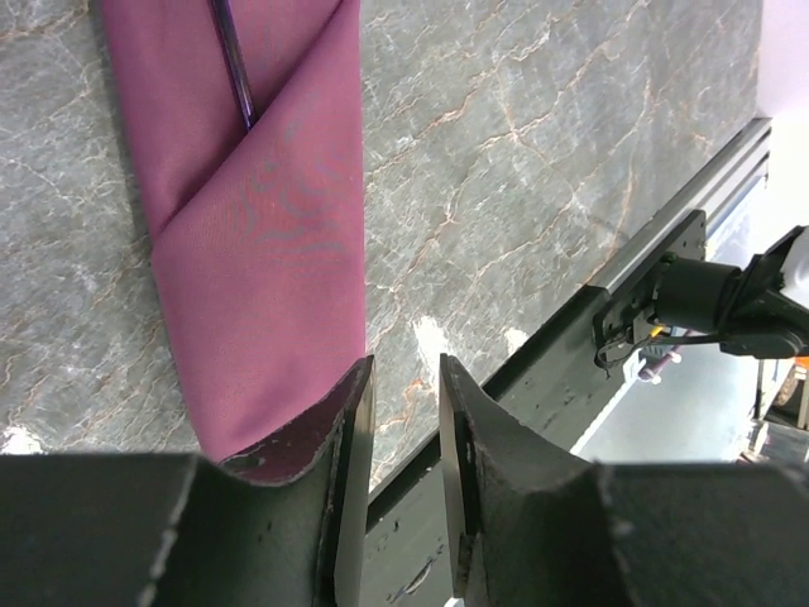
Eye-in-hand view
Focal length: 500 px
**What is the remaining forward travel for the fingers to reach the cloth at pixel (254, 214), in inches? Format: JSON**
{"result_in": 2.4}

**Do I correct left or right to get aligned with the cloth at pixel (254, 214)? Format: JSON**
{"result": "left"}

